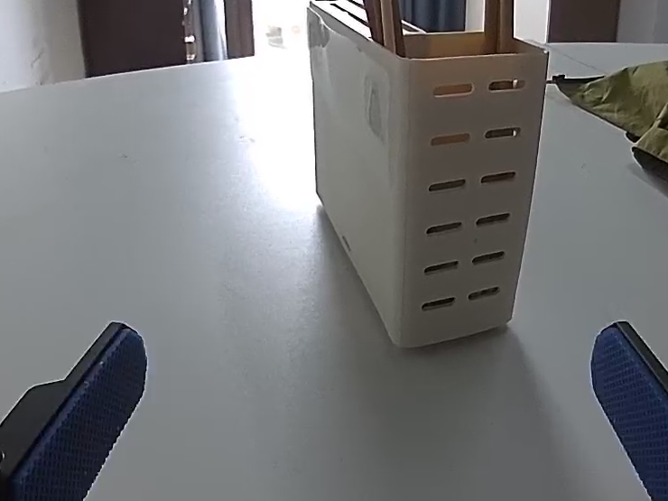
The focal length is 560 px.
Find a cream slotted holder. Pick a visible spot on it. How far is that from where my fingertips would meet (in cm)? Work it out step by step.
Where the fingertips would meet: pixel (369, 321), depth ≈ 13.1 cm
Cream slotted holder: pixel (426, 144), depth ≈ 24.8 cm
Ahead = object depth − fingertip depth = 24.8 − 13.1 = 11.7 cm
Right of the fingertips ≈ 2.5 cm
Down from the fingertips ≈ -4.9 cm
Straight-line distance = √(ahead² + right² + down²) = √(11.7² + 2.5² + (-4.9)²) = 12.9 cm
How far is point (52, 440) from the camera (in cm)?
6.9
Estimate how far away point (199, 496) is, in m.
0.21
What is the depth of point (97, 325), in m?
0.31
